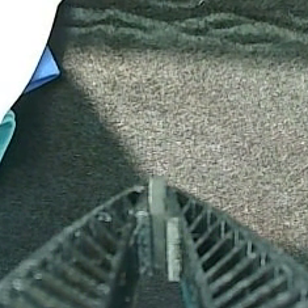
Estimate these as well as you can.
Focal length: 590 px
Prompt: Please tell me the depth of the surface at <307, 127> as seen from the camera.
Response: 9 inches

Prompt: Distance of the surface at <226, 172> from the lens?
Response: 9 inches

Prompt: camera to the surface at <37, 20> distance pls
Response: 9 inches

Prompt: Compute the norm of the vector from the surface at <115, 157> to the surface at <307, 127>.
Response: 3 inches

